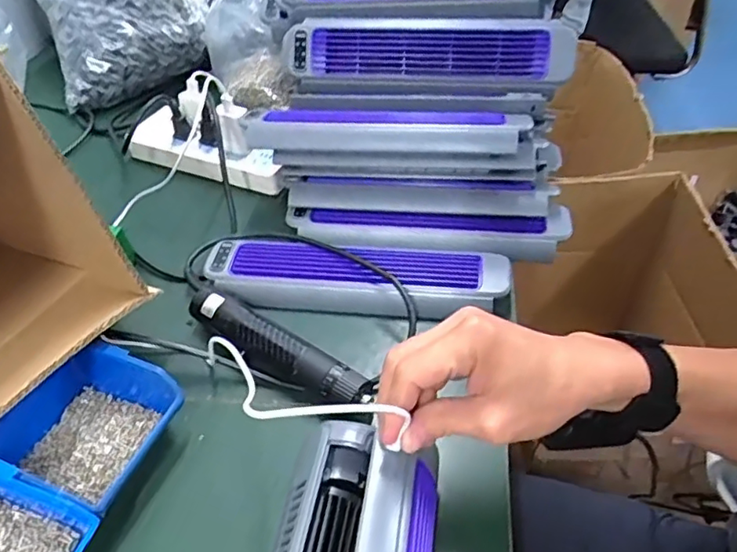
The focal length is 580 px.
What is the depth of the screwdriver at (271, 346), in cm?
52.3
